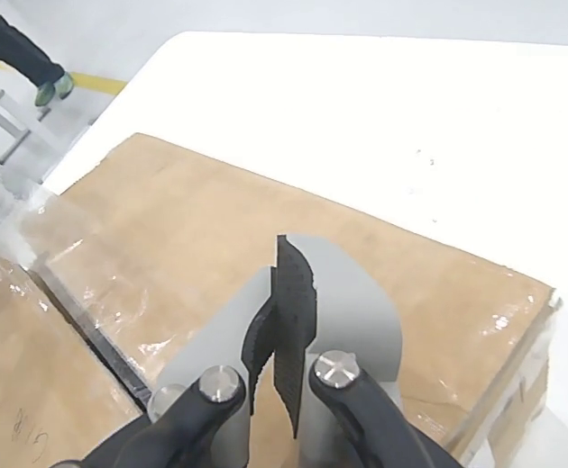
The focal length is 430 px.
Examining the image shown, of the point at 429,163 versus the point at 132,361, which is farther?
the point at 429,163

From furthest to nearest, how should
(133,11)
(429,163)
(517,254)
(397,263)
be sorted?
1. (133,11)
2. (429,163)
3. (517,254)
4. (397,263)

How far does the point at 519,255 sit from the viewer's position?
318 millimetres

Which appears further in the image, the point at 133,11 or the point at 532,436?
the point at 133,11

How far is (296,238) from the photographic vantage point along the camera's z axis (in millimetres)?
118

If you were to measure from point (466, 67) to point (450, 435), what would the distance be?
41.6cm

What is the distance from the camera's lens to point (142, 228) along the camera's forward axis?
264mm

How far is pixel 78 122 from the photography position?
91.30 inches

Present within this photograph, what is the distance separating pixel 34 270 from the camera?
0.276 meters

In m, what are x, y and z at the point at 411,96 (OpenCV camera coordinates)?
(0.131, -0.142, 0.461)

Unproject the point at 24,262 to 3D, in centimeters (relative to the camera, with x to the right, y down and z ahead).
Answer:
(-16.7, 1.9, 27.4)

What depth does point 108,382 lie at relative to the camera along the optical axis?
0.201 m

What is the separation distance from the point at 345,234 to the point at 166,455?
136 millimetres

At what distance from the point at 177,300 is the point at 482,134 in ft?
1.040

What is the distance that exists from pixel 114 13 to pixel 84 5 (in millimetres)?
718

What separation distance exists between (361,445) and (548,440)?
0.245 meters

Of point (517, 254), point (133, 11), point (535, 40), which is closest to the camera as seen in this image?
point (517, 254)

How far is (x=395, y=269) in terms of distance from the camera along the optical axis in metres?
0.170

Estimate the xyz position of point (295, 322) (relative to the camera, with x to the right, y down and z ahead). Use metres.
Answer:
(0.002, 0.022, 0.106)

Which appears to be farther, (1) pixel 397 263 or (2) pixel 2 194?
(2) pixel 2 194

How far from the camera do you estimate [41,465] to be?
0.195 meters

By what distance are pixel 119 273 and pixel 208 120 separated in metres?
0.421

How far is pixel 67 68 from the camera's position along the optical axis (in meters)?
2.898
